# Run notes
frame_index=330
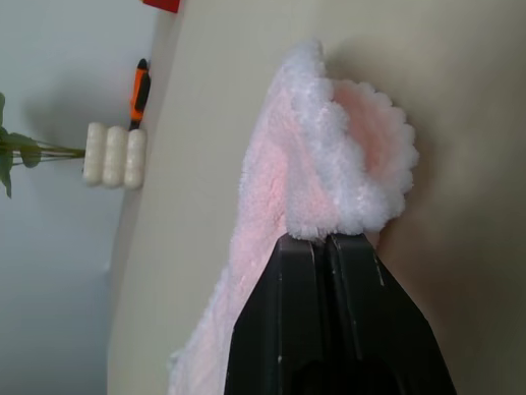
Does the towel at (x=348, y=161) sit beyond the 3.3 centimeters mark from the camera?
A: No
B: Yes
B
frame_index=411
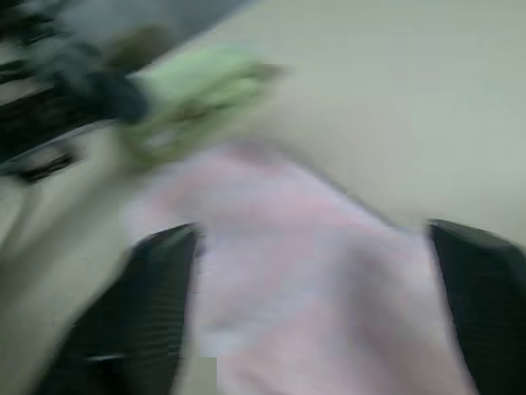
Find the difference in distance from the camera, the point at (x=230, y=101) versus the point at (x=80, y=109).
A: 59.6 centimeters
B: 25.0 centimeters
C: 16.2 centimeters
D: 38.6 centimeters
C
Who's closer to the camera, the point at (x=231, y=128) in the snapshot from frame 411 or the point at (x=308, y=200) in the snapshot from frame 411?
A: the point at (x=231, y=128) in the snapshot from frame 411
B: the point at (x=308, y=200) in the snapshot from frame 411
B
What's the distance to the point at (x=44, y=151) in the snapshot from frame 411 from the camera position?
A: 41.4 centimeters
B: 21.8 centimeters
B
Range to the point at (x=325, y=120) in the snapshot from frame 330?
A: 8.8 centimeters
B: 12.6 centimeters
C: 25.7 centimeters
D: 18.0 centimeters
A
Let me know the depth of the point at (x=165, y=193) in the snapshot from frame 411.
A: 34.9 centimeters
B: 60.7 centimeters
A
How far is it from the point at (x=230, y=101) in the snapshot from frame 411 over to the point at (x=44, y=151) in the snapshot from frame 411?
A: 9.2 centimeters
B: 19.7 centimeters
B
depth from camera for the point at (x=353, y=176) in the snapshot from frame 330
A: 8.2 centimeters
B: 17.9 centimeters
A
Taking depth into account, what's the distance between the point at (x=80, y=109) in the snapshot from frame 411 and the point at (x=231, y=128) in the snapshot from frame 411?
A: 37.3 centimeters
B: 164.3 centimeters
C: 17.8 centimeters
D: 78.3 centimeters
C
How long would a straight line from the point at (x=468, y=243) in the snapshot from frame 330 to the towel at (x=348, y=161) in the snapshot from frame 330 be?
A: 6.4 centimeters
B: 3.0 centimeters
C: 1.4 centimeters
B
